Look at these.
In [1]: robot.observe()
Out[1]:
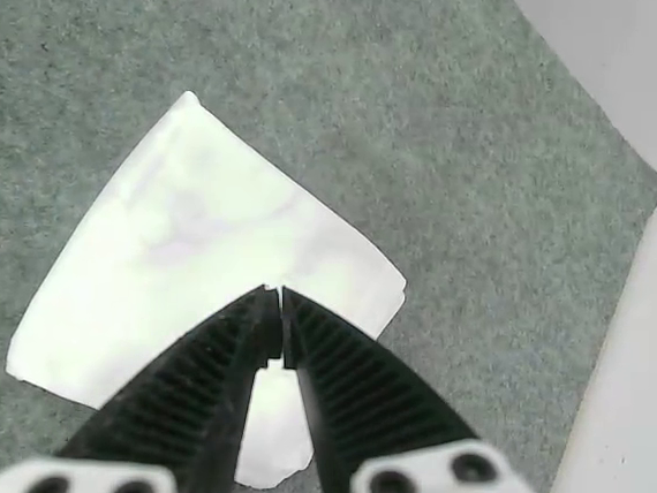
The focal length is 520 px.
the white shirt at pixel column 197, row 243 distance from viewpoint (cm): 27
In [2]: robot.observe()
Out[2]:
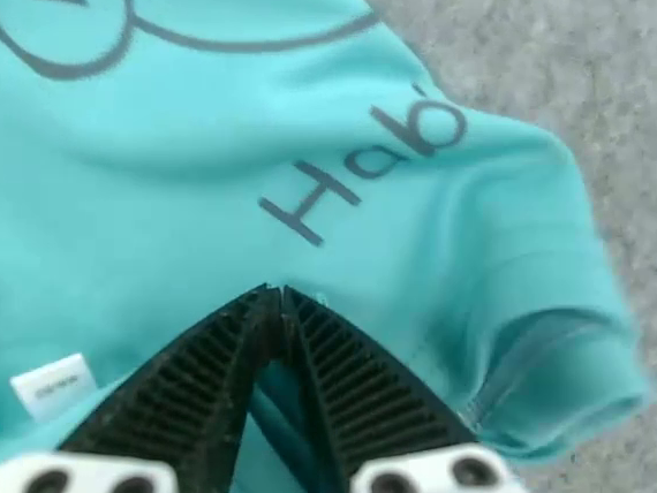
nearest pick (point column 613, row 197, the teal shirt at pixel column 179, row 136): teal shirt at pixel column 179, row 136
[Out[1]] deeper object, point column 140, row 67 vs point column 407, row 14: point column 407, row 14
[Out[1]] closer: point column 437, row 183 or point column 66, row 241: point column 66, row 241
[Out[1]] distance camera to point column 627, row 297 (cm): 49
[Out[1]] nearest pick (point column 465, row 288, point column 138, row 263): point column 138, row 263
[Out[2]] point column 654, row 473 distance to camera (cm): 18
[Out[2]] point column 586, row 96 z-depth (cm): 15
